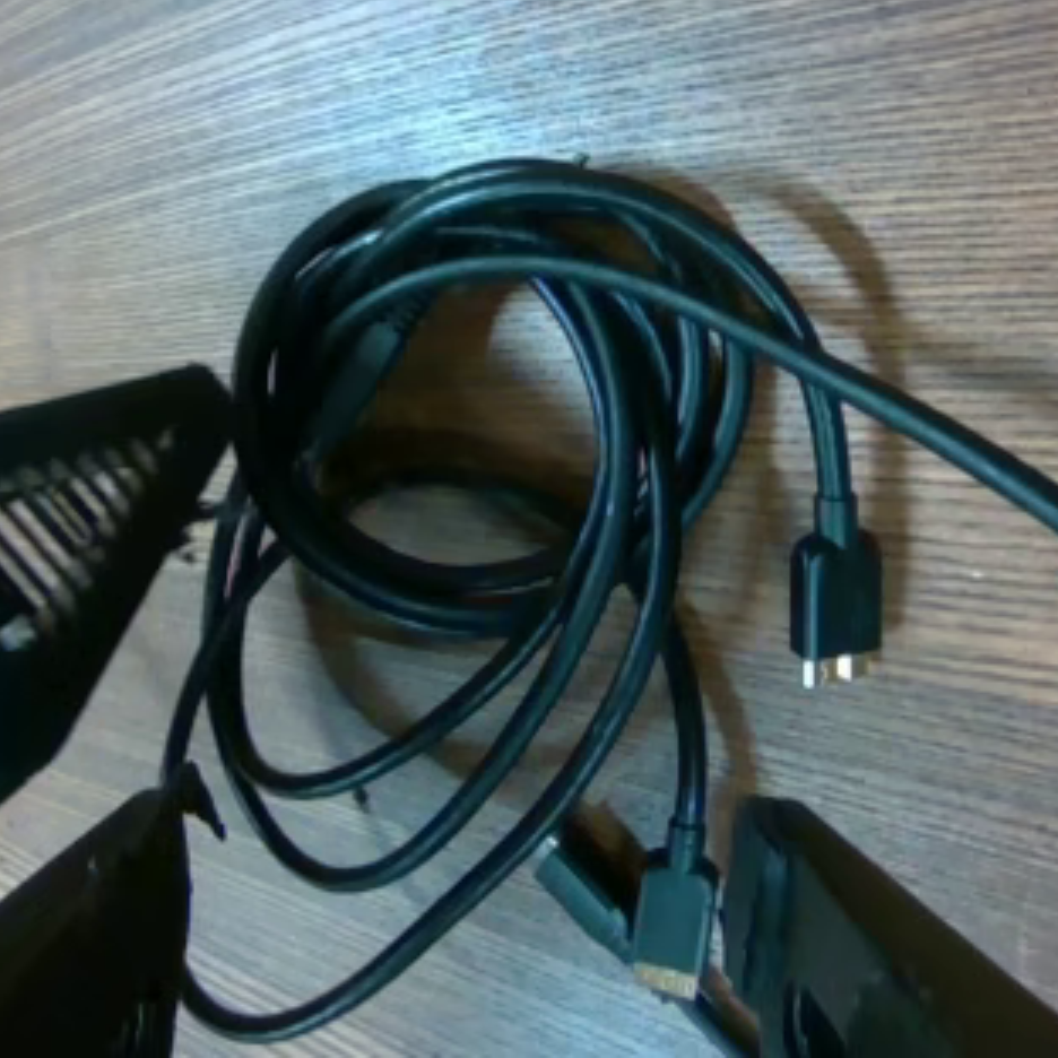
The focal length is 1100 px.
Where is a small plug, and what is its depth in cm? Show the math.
Position in the image: (676, 903)
Opposite edges: (663, 992), (691, 828)
Size in pixels = √((691 - 663)² + (992 - 828)²) = 166 px
Actual size ≈ 3.1 cm
Depth = focal length × actual size / size in pixels = 1100 × 3.1 / 166 = 20.5 cm
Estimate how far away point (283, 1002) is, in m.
0.320
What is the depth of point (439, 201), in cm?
21.2
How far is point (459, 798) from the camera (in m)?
0.218
